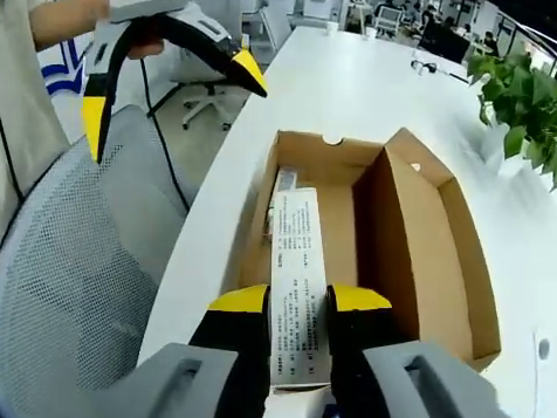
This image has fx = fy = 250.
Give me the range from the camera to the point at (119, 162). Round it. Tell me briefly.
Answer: That's 25 cm.
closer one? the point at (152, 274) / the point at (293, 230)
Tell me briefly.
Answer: The point at (293, 230) is nearer.
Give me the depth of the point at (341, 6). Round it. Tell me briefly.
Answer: It's 146 cm away.
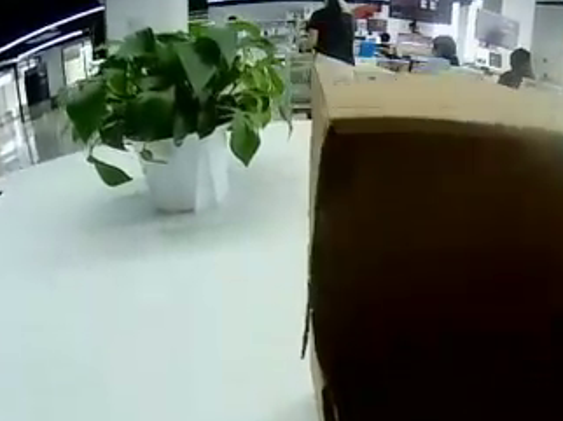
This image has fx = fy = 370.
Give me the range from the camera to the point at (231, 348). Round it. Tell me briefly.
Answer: That's 32 cm.
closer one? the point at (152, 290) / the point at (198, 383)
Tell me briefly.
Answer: The point at (198, 383) is nearer.
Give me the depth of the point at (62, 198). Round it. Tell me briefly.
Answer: It's 72 cm away.
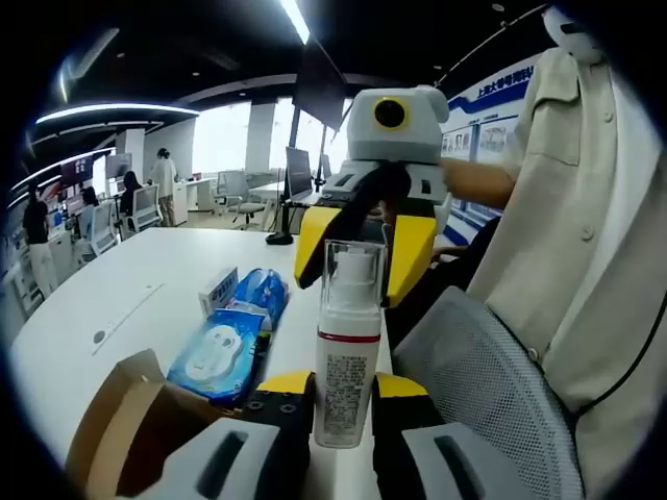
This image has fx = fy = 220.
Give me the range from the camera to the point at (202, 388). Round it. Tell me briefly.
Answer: That's 20 cm.
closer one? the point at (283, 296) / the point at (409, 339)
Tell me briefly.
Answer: The point at (409, 339) is nearer.
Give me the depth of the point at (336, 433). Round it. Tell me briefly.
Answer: It's 9 cm away.
